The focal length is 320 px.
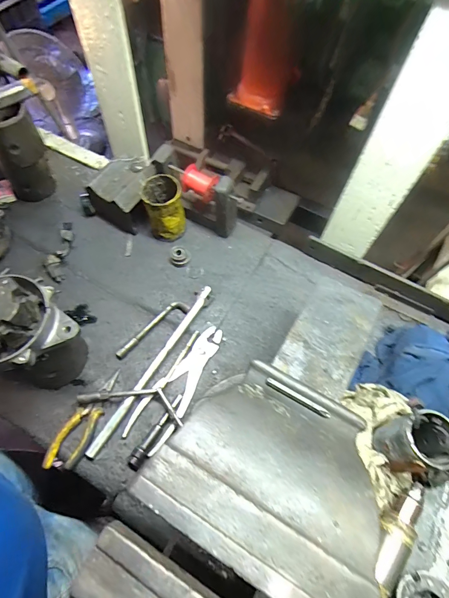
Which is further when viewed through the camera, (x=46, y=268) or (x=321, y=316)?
(x=46, y=268)

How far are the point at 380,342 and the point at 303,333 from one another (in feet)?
0.796

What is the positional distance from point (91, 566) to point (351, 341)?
38.1cm

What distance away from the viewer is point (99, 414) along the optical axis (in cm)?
51.8

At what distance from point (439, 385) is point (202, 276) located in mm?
454

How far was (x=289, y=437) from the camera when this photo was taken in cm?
30.3

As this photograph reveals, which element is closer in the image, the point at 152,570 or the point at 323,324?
the point at 152,570

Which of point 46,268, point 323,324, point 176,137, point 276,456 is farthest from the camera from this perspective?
point 176,137

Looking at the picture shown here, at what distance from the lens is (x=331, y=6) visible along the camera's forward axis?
2.291 feet

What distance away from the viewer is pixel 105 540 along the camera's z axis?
8.96 inches

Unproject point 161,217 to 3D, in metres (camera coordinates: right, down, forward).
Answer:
(-0.123, -0.157, 0.640)

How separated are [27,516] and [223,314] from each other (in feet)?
1.392

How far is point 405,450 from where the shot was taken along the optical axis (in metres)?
0.427

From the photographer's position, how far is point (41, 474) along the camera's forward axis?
89.6 centimetres

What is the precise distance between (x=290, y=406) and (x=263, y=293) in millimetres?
341

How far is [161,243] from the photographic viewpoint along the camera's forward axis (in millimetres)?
706

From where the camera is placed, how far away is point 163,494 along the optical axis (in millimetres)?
243

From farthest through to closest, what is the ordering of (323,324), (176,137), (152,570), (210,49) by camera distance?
(176,137), (210,49), (323,324), (152,570)

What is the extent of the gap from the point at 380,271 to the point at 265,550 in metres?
0.543

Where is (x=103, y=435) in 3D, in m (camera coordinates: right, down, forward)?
(-0.191, 0.217, 0.492)

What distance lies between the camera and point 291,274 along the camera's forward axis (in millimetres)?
690

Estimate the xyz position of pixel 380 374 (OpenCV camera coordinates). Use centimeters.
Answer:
(27.1, 13.2, 56.0)

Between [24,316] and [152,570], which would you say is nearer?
[152,570]
